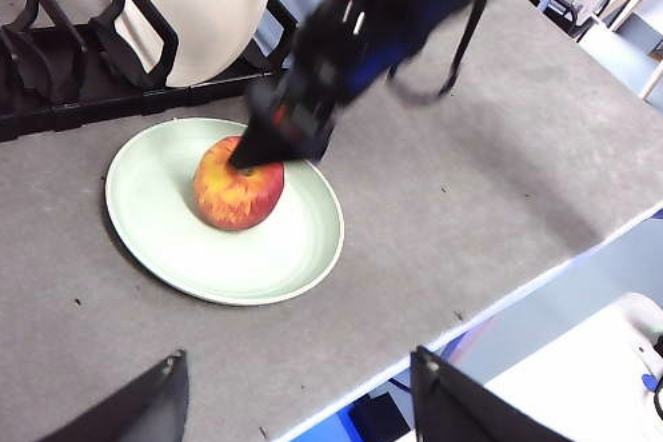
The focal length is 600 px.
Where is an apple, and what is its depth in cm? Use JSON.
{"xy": [235, 199], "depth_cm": 45.9}
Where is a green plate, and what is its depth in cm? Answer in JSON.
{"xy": [271, 262], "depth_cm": 49.9}
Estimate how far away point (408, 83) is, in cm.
75.3
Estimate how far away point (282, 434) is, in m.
0.41
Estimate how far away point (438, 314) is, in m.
0.54
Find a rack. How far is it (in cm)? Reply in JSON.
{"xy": [14, 79], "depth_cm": 46.6}
